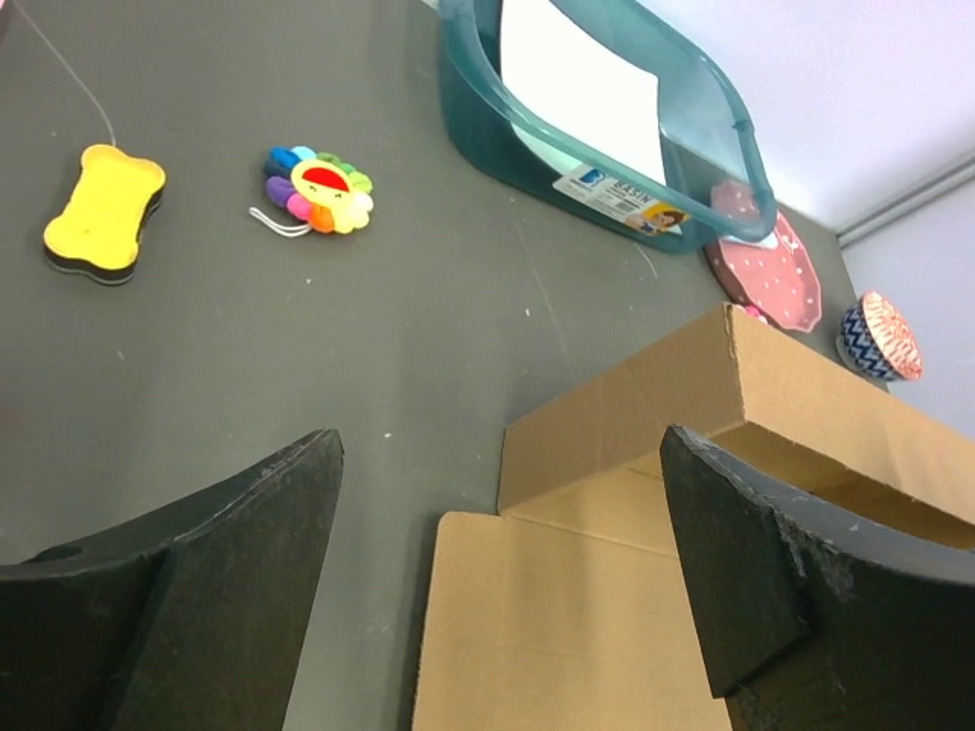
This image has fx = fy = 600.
<question>In which direction, left or right, would the flower toy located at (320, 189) travel across the frame if it were taken away from the middle?</question>
<answer>left</answer>
<question>Suppose the image is cut in two down the middle and only the right piece is saved. Is the flower toy in the saved piece?</question>
<answer>no</answer>
